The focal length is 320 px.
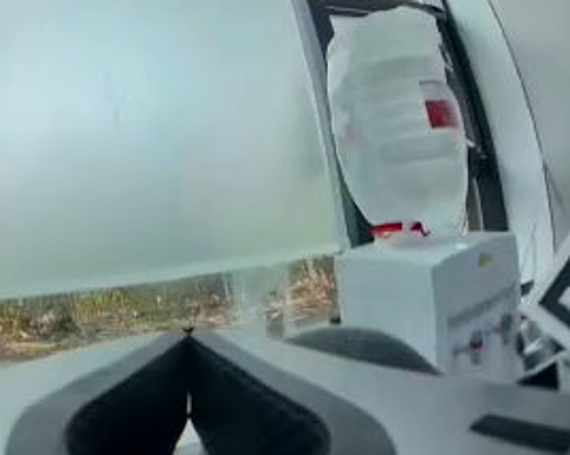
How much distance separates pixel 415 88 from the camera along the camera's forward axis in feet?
1.954

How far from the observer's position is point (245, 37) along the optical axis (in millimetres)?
1137

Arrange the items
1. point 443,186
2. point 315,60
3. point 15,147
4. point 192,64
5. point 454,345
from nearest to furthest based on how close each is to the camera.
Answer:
1. point 454,345
2. point 443,186
3. point 15,147
4. point 192,64
5. point 315,60

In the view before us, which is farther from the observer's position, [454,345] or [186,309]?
[186,309]

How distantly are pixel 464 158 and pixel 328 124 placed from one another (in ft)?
2.224

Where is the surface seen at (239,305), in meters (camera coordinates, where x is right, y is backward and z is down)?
(-0.154, -1.145, 0.278)

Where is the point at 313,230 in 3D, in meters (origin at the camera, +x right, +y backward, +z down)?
(0.107, -1.231, 0.013)

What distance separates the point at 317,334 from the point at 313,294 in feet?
2.801

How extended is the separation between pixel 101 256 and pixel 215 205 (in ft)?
1.397

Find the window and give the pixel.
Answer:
(118, 135)

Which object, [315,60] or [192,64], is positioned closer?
[192,64]

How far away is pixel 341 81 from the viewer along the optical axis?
645 millimetres

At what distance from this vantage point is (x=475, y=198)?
1682 mm

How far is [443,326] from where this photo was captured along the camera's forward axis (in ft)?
1.807

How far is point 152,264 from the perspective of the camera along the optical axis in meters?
0.995

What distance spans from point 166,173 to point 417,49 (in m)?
0.809

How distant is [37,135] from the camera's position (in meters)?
0.825

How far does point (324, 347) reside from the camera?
41.1cm
